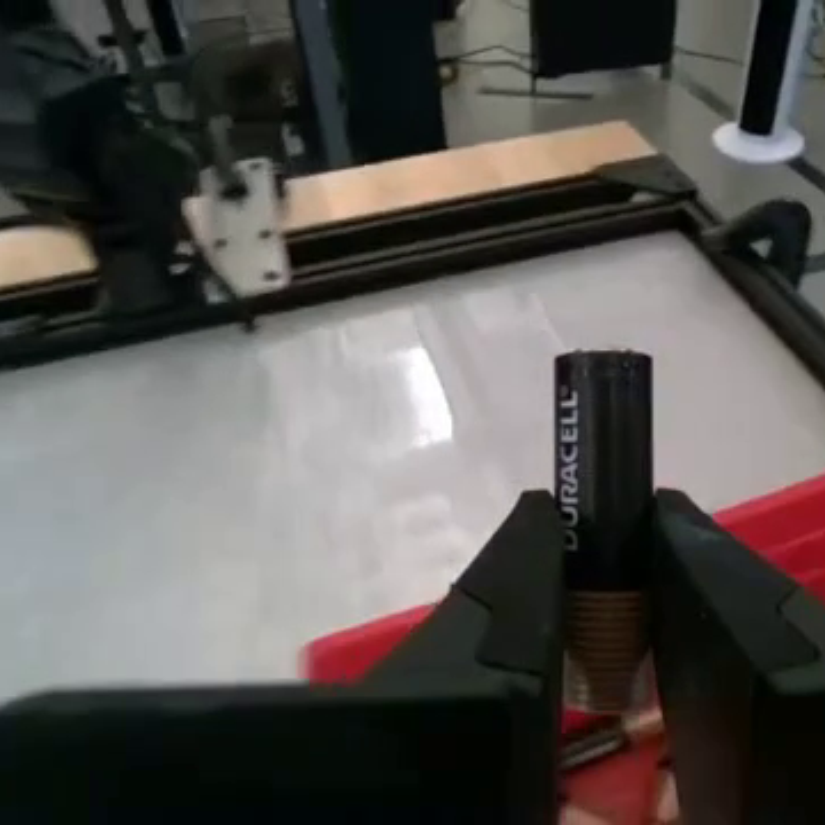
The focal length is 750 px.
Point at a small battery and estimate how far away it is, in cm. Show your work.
Location: (603, 379)
Edges: (603, 351), (603, 711)
Size in pixels = 711 - 351 = 360 px
True size ~ 4.6 cm
Depth = focal length * true size / size in pixels = 750 * 4.6 / 360 = 9.6 cm
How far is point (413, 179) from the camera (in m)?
0.61
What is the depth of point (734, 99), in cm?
300.2
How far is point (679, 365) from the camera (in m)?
0.44
